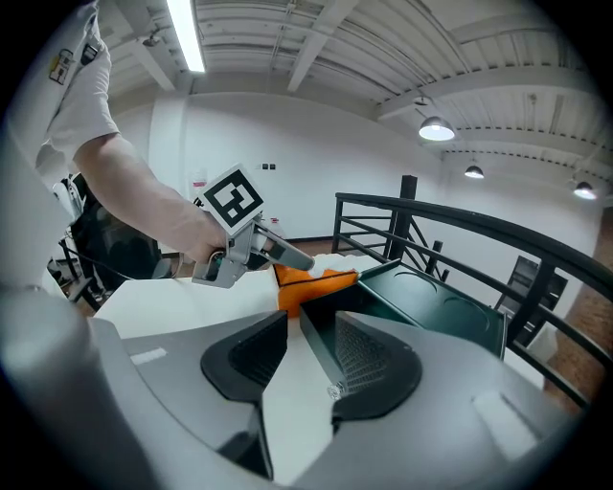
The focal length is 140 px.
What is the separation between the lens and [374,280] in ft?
0.795

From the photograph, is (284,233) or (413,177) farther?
(284,233)

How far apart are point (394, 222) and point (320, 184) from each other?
143.9 cm

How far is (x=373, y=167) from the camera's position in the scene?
265.6cm

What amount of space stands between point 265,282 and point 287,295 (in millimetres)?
136

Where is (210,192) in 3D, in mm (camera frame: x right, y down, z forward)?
(-115, -59, 146)

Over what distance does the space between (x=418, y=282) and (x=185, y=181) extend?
289.5cm

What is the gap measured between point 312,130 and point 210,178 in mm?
1891

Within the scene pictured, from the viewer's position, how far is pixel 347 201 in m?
1.214

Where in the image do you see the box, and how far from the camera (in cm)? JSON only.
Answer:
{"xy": [432, 307], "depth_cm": 16.8}

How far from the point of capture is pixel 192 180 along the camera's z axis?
6.052ft

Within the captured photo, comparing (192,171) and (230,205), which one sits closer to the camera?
(230,205)

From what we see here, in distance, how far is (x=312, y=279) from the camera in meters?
0.236

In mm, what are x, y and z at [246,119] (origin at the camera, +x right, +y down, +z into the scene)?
(-982, -1984, 1795)

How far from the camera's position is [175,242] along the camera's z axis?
0.493 ft

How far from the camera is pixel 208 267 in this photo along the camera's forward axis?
7.04 inches

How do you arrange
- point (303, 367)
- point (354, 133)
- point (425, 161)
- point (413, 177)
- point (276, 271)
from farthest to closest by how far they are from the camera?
1. point (425, 161)
2. point (354, 133)
3. point (413, 177)
4. point (276, 271)
5. point (303, 367)

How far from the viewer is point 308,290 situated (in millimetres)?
233
